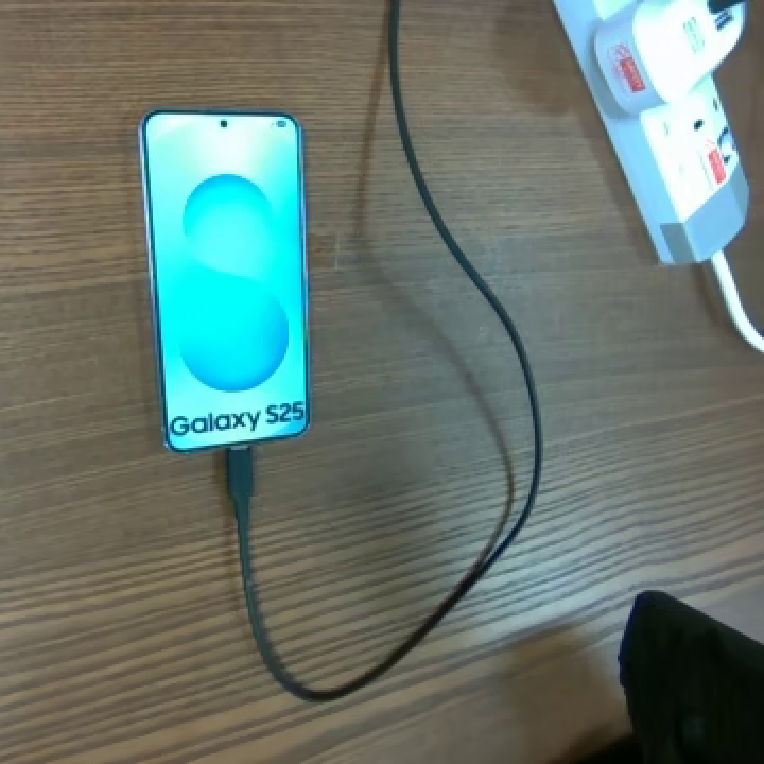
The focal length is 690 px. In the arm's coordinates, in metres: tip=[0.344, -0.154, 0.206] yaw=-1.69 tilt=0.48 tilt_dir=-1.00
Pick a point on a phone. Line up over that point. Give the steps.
Phone: pixel (219, 155)
Going straight down, the gripper lands at: (104, 386)
Gap right in the image ≈ 0.050 m
Gap up in the image ≈ 0.098 m
Image right, in the arm's axes = (cos(yaw), sin(yaw)) = (cos(-1.69), sin(-1.69)) = (-0.119, -0.993)
Image up, in the arm's axes = (-sin(yaw), cos(yaw)) = (0.993, -0.119)
Move = gap right × image right + gap up × image up = 0.050 × (-0.119, -0.993) + 0.098 × (0.993, -0.119) = (0.091, -0.061) m
Target = tip + move = (0.344, -0.154) + (0.091, -0.061) = (0.435, -0.215) m
Length of the move = √(0.091² + (-0.061)²) = 0.110 m
Lined up before moving (within 0.02 m)? 0.110 ≥ 0.02, so no
